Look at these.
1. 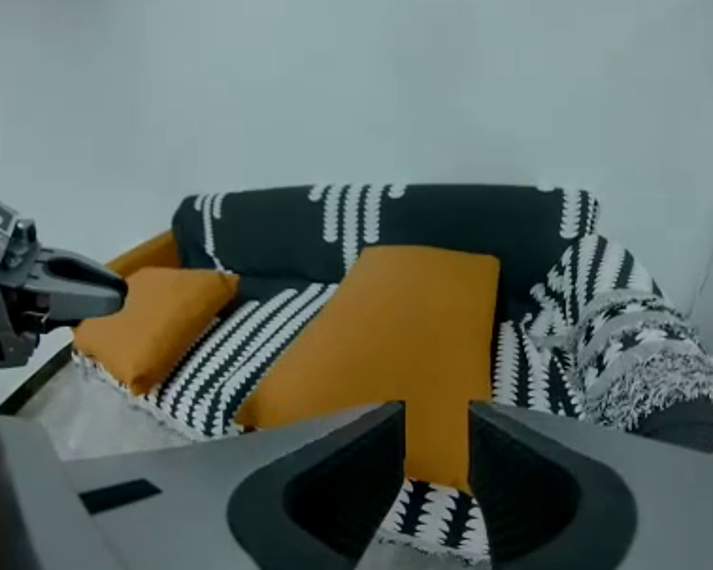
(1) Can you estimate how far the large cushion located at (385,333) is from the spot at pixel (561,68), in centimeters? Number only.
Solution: 68.1
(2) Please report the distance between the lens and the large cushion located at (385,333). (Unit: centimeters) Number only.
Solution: 46.1
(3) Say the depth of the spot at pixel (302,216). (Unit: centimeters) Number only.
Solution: 87.0
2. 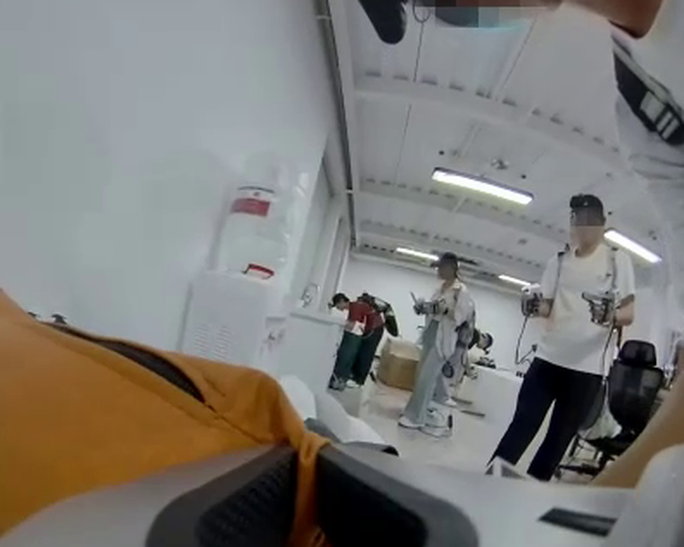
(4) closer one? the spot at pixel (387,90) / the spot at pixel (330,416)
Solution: spot at pixel (330,416)
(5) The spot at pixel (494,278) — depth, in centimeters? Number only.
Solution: 457.4
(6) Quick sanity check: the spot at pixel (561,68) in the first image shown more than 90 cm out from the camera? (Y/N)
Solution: N
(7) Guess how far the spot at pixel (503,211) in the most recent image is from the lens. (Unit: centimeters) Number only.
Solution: 347.9
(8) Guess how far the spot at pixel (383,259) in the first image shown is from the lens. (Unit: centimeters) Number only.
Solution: 63.6
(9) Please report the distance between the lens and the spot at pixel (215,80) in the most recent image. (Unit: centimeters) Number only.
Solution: 68.0
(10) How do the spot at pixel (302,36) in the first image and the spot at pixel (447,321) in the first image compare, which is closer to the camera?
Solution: spot at pixel (447,321) in the first image
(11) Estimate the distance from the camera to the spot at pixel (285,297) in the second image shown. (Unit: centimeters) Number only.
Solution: 91.9
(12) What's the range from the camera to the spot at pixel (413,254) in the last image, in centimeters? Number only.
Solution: 437.6
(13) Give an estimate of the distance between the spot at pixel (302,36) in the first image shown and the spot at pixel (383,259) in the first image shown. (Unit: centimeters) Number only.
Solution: 67.2
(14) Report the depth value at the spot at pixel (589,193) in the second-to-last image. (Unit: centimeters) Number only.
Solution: 51.6
